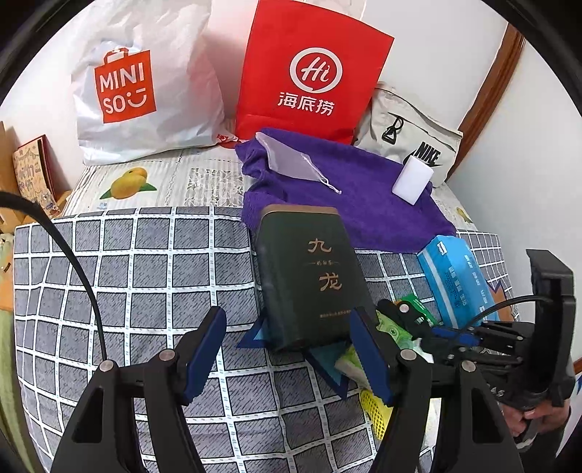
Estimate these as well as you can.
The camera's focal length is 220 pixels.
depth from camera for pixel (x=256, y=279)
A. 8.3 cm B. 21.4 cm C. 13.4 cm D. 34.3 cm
B
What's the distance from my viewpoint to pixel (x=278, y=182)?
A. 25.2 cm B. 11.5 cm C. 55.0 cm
A
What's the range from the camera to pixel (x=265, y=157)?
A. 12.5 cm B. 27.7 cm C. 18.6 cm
B
